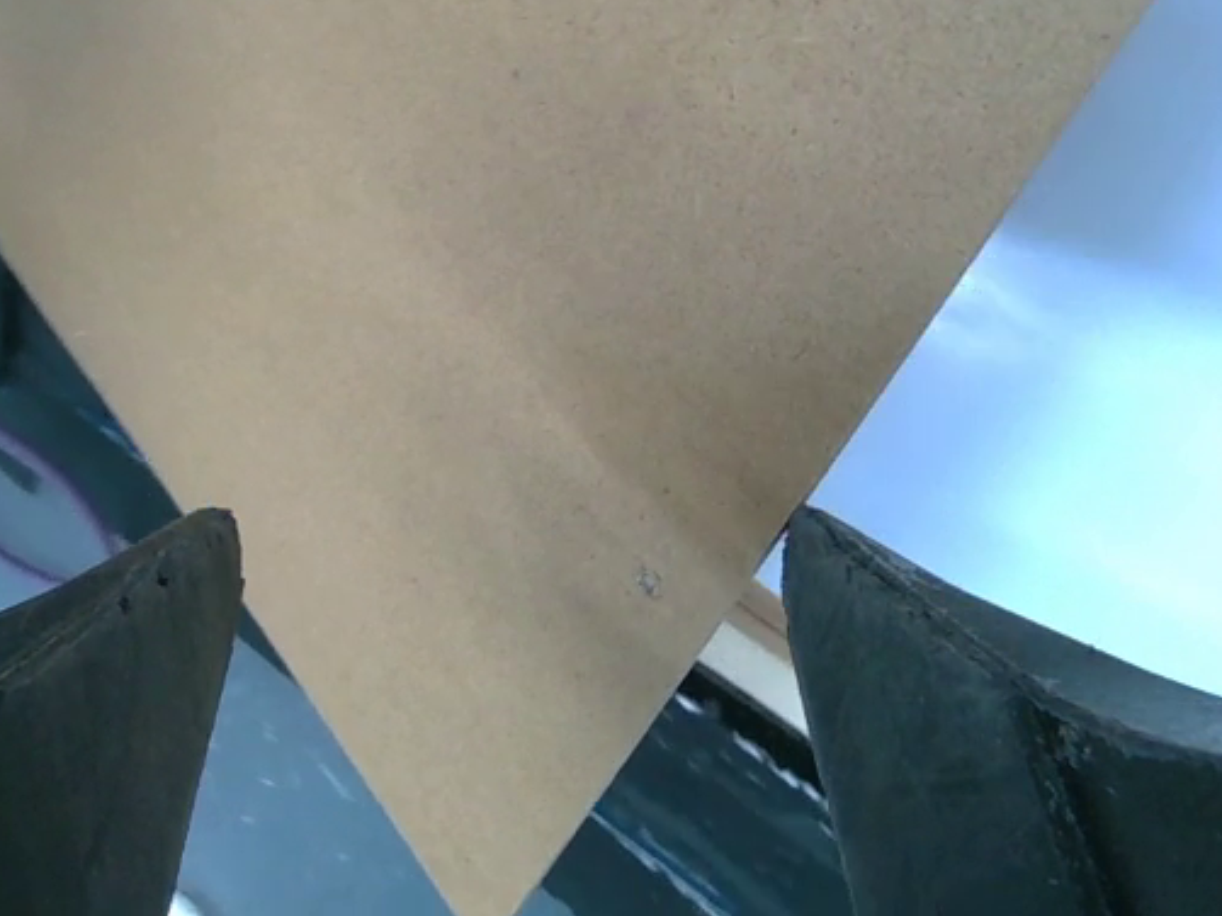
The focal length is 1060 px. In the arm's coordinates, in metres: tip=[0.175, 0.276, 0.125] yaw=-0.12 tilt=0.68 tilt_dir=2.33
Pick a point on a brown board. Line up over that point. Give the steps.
Brown board: pixel (530, 74)
Where the gripper would land: (650, 408)
Error right in the image ~ -0.032 m
Error up in the image ~ 0.054 m
Image right, in the arm's axes = (cos(yaw), sin(yaw)) = (cos(-0.12), sin(-0.12)) = (0.993, -0.120)
Image up, in the arm's axes = (-sin(yaw), cos(yaw)) = (0.120, 0.993)
Move = error right * image right + error up * image up = -0.032 * (0.993, -0.120) + 0.054 * (0.120, 0.993) = (-0.025, 0.057) m
New position = tip + move = (0.175, 0.276) + (-0.025, 0.057) = (0.150, 0.333) m
Distance to move = sqrt((-0.025)**2 + 0.057**2) = 0.062 m
Lined up already (within 0.02 m)? 0.062 >= 0.02, so no
